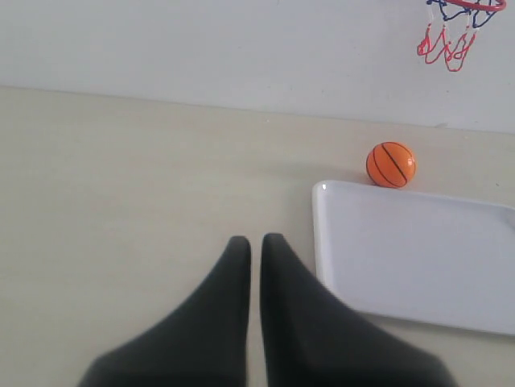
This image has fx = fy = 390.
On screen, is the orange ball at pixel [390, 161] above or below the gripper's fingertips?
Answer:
above
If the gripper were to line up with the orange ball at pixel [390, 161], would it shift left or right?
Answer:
right
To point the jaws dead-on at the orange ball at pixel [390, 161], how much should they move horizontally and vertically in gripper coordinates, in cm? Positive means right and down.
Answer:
16.8, 8.7
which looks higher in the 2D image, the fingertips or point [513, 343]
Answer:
the fingertips
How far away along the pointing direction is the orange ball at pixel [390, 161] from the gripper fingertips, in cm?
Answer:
37.4
